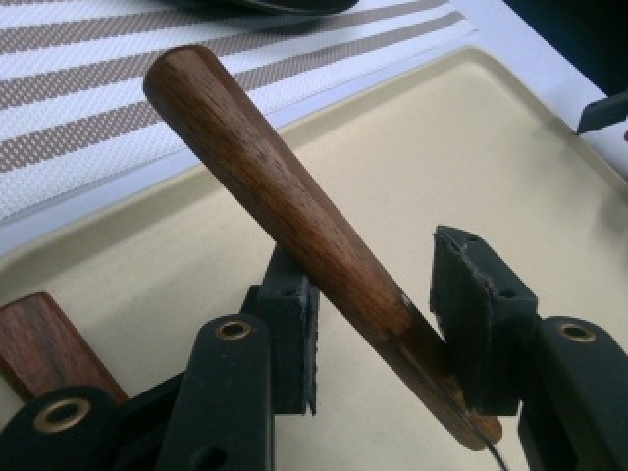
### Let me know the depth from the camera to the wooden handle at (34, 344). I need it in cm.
about 10.0 centimetres

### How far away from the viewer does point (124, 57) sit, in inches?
about 7.0 inches

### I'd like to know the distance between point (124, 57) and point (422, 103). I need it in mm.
about 169 millimetres

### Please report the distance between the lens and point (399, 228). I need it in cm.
about 19.1 centimetres

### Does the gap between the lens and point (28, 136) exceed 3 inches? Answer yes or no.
yes

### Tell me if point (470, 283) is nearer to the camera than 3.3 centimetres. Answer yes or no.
no

